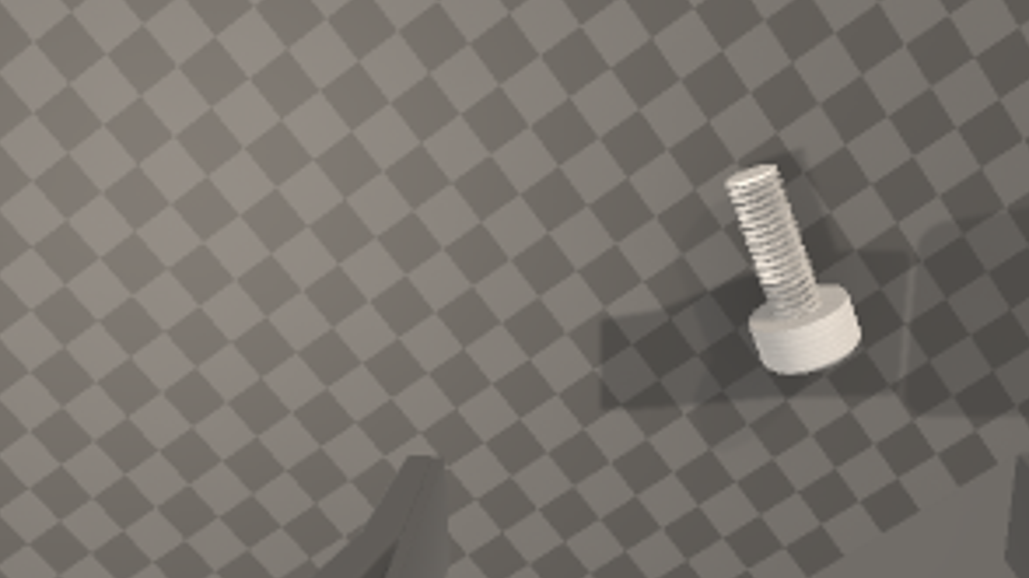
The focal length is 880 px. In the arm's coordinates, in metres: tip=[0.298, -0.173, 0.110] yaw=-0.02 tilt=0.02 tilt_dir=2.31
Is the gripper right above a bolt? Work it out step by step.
Bolt: pixel (796, 303)
Going straight down, the gripper lands at: (702, 383)
Gap right in the image ≈ 0.018 m
Gap up in the image ≈ 0.025 m
Image right, in the arm's axes = (cos(yaw), sin(yaw)) = (cos(-0.02), sin(-0.02)) = (1.000, -0.020)
Image up, in the arm's axes = (-sin(yaw), cos(yaw)) = (0.020, 1.000)
Move = gap right · image right + gap up · image up = 0.018 · (1.000, -0.020) + 0.025 · (0.020, 1.000) = (0.018, 0.025) m
Target = tip + move = (0.298, -0.173) + (0.018, 0.025) = (0.316, -0.148) m
Length of the move = √(0.018² + 0.025²) = 0.031 m
Lined up (within 0.02 m)? 0.031 ≥ 0.02, so no
